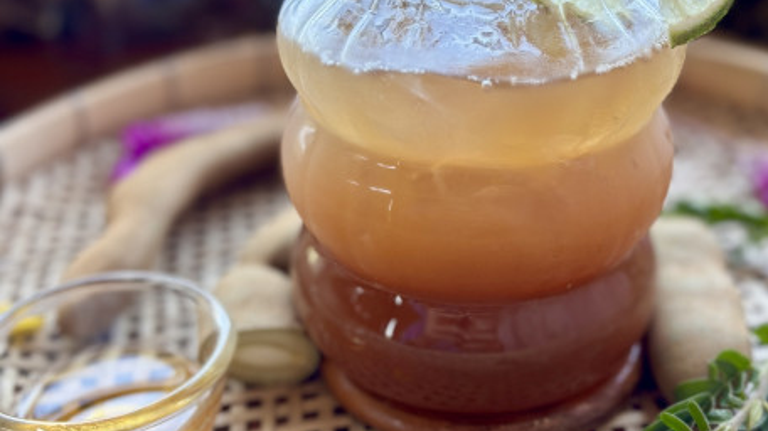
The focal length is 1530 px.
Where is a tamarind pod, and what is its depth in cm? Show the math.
Location: (691, 303)
Opposite edges: (689, 218), (693, 379)
Apparent span = sqrt((693 - 689)^2 + (379 - 218)^2) = 161 px
Real span ≈ 3.5 cm
Depth = focal length * real span / apparent span = 1530 * 3.5 / 161 = 33.3 cm
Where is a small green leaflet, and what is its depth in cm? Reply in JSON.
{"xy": [738, 216], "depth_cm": 38.0}
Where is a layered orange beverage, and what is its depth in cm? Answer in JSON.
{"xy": [475, 169], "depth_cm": 28.9}
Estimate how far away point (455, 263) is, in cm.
29.2
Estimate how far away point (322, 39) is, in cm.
29.6
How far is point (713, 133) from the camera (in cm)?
44.3
